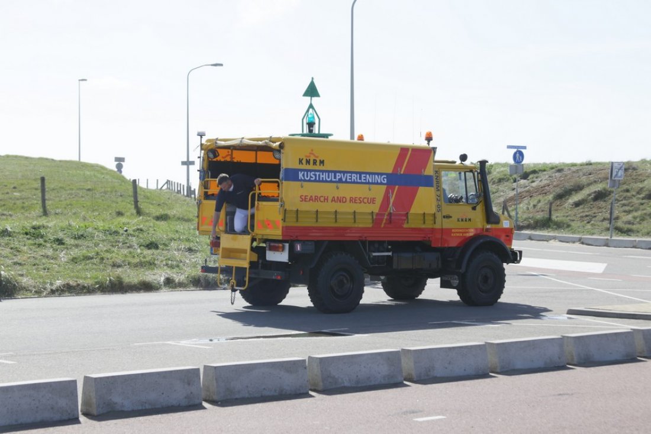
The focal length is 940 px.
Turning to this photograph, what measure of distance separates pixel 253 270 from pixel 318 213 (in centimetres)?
143

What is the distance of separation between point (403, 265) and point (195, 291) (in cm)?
542

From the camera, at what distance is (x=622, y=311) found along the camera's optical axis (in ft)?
49.8

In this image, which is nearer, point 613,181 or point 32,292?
point 32,292

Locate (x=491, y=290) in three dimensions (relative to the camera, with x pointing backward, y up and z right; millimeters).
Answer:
(-17594, -1365, 3100)

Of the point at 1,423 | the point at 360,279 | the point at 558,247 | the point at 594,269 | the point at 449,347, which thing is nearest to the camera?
the point at 1,423

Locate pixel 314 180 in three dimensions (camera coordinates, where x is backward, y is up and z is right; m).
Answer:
(-15.35, 0.60, -0.18)

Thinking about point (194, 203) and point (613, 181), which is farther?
point (194, 203)

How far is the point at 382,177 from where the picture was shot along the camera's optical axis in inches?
635

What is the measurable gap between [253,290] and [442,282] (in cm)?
363

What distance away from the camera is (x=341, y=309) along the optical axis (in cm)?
1570

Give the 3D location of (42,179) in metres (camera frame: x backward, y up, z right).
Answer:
(-31.66, 1.26, -9.51)

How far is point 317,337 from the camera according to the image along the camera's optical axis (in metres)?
12.7

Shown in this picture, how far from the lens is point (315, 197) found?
50.5 feet

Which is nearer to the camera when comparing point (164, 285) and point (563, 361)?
point (563, 361)

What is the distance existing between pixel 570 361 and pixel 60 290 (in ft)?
38.4

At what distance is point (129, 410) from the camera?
790 centimetres

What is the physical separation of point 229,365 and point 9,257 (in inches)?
561

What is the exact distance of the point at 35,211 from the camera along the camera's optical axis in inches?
1291

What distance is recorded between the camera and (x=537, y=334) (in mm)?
13289

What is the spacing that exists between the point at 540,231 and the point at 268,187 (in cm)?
2892

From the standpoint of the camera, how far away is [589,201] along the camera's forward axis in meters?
48.3

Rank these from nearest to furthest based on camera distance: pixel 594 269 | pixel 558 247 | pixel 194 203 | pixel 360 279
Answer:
pixel 360 279
pixel 594 269
pixel 558 247
pixel 194 203
